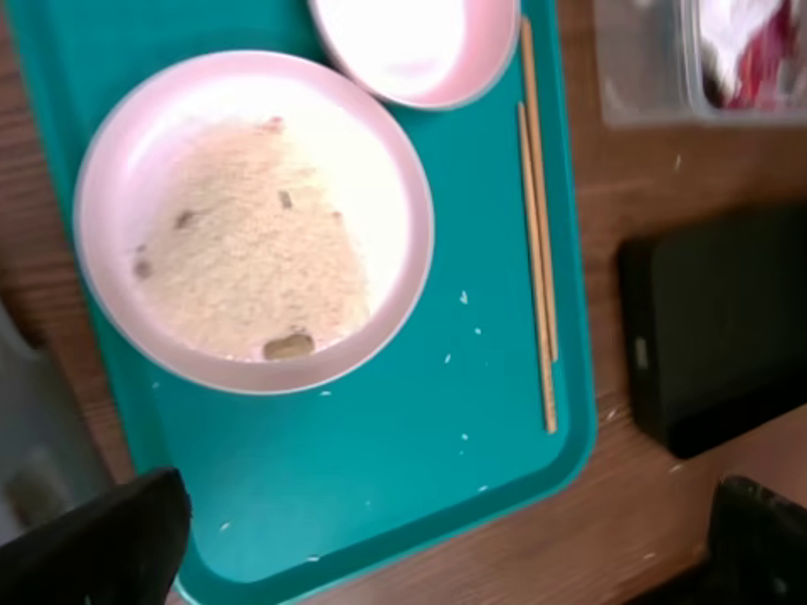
Prompt: how far till the fingertips are even with the bowl seen at (242, 86)
Response: 9.6 in

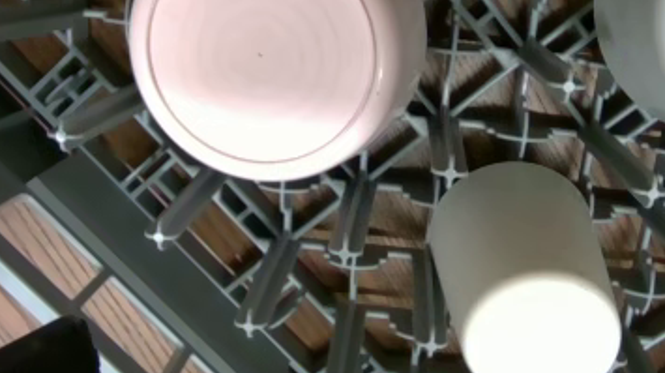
Prompt: how far till the fingertips are even with the white cup seen at (519, 259)
Response: 4.1 in

